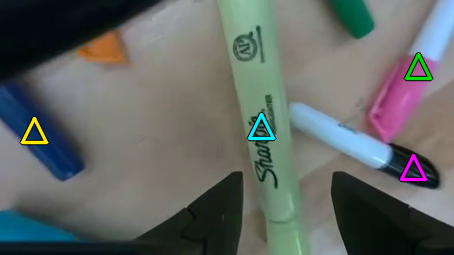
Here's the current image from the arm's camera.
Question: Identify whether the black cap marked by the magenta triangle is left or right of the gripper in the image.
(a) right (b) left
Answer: a

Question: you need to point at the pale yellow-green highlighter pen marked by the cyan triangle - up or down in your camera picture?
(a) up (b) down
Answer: a

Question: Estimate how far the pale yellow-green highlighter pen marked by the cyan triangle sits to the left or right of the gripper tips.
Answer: 0.4 inches to the left.

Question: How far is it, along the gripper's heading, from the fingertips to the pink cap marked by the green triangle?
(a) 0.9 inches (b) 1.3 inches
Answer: a

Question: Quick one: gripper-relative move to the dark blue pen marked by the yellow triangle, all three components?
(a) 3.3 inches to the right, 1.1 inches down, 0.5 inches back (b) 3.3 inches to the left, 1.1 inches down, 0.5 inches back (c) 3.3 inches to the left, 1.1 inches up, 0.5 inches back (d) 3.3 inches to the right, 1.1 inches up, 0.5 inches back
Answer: c

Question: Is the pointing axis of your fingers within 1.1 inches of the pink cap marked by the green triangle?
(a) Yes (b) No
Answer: b

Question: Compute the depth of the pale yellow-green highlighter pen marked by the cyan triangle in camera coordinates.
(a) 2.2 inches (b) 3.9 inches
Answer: b

